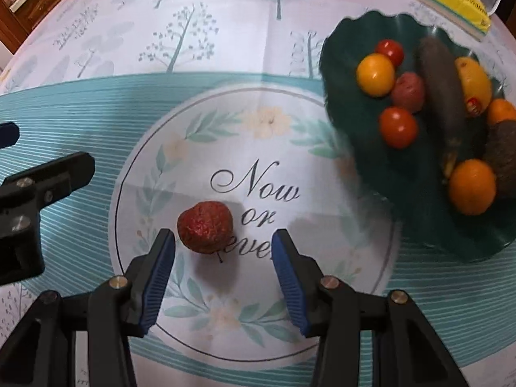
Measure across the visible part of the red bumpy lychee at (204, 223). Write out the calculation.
Physical size ≈ 3.0 cm
Edge pixels: (202, 201), (207, 254)
Size in the image = sqrt((207 - 202)^2 + (254 - 201)^2) = 53 px
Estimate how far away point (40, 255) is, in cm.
6.0
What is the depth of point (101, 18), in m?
0.301
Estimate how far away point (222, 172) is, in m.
0.167
